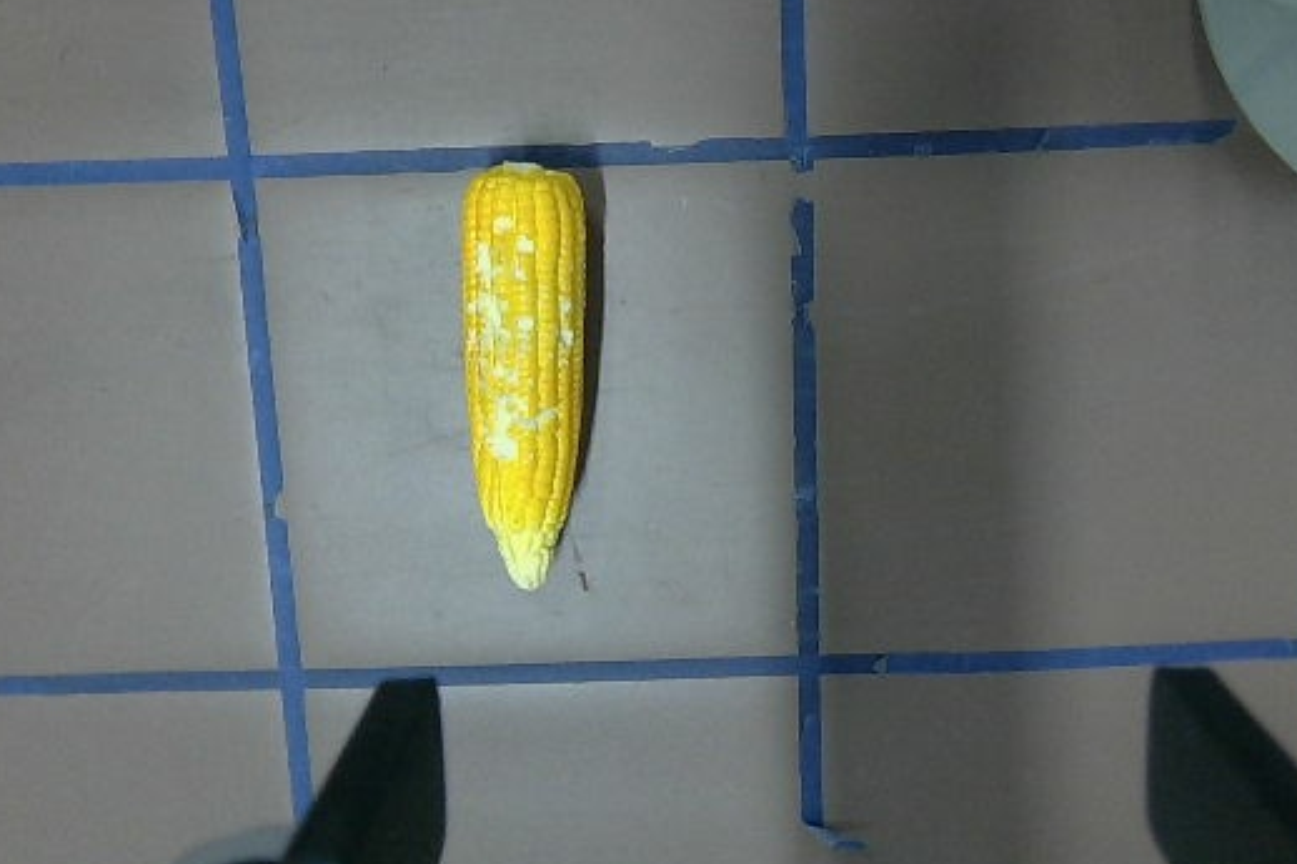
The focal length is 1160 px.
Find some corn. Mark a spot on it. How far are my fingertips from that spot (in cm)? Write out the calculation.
Where the fingertips would meet: pixel (785, 701), depth ≈ 16.0 cm
Corn: pixel (519, 211), depth ≈ 45.1 cm
Ahead = object depth - fingertip depth = 45.1 - 16.0 = 29.1 cm
Right of the fingertips ≈ -8.1 cm
Down from the fingertips ≈ -8.6 cm
Straight-line distance = √(ahead² + right² + down²) = √(29.1² + (-8.1)² + (-8.6)²) = 31.4 cm
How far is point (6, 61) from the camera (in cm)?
48.7
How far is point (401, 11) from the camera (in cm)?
48.3
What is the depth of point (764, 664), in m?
0.54
